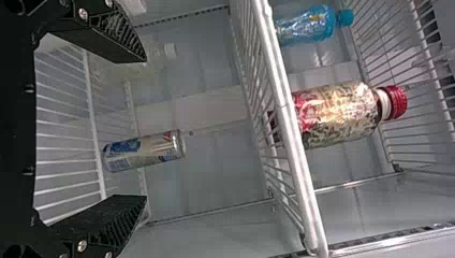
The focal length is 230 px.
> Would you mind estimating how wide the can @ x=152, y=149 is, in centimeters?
4.9
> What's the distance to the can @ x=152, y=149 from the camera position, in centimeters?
38.6
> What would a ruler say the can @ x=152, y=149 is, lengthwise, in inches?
5.4
